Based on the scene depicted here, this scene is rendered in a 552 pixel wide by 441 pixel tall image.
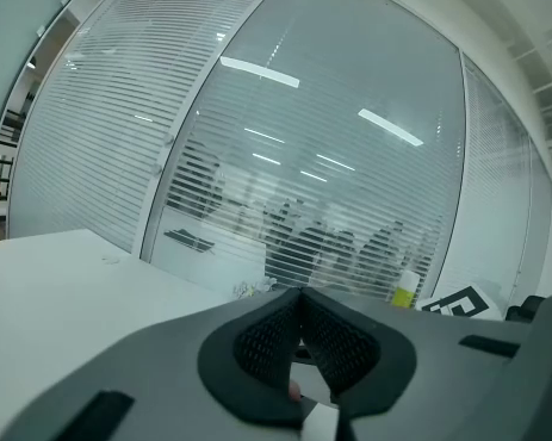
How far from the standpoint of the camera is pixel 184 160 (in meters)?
0.490

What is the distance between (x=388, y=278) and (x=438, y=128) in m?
0.641

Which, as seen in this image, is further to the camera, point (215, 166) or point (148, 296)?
point (215, 166)

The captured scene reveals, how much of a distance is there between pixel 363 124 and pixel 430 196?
37.5 centimetres

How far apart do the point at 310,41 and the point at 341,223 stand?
67.0cm

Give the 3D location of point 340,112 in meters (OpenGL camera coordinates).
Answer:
(0.204, 0.348, -0.494)

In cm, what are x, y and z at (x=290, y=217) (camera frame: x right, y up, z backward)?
(4.1, 0.8, -52.0)

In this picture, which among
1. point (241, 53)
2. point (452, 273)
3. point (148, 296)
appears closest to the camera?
point (148, 296)

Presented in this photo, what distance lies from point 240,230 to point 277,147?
10.51 inches

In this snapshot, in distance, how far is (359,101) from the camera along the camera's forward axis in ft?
1.614

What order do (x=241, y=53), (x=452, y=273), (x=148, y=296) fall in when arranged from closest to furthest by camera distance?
(x=148, y=296) < (x=241, y=53) < (x=452, y=273)

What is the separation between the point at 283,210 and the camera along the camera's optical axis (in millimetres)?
518

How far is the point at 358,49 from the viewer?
469 mm

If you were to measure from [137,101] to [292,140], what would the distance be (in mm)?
544

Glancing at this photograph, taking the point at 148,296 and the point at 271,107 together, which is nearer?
the point at 148,296

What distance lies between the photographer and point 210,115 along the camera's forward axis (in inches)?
18.91

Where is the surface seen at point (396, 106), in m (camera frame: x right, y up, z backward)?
(0.437, 0.414, -0.496)

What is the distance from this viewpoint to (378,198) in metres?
0.522

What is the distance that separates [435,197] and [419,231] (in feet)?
0.515

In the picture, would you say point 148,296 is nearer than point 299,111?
Yes

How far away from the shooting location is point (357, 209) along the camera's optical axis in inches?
20.60

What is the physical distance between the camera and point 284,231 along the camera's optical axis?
524 mm

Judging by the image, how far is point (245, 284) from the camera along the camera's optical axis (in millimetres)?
522
